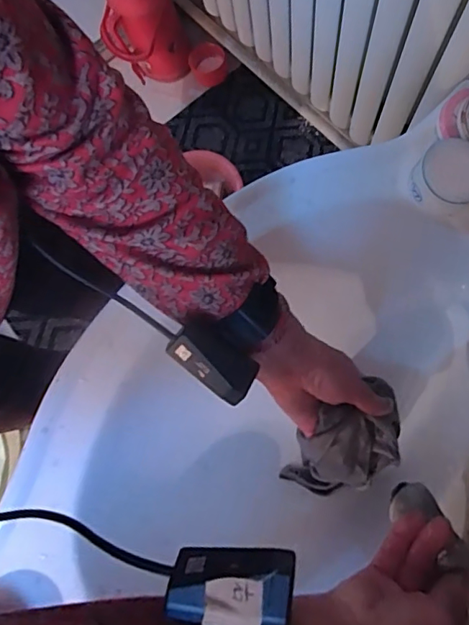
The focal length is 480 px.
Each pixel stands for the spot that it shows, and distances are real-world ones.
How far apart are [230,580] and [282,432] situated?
1.118 ft

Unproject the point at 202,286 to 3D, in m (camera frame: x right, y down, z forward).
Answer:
(-0.021, -0.028, 0.390)

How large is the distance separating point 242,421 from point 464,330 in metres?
0.292

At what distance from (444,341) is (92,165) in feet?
1.573

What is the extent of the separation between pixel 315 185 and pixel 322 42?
48.6 cm

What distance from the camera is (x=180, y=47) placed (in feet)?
4.404

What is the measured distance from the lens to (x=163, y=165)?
0.343 metres

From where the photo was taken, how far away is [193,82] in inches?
55.22

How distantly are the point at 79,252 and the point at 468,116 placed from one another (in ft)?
1.838

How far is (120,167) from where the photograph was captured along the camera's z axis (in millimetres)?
328

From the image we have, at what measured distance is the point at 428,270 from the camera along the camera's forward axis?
56.8 cm

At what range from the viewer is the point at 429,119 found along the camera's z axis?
0.504 metres

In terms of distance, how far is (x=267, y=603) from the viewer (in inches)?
12.11

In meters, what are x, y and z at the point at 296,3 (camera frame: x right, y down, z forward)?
(0.114, -0.580, 0.777)

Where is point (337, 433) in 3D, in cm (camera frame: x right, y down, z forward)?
(10.6, 10.7, 49.5)

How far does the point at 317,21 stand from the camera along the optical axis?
780 mm

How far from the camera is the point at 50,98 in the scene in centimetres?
26.5
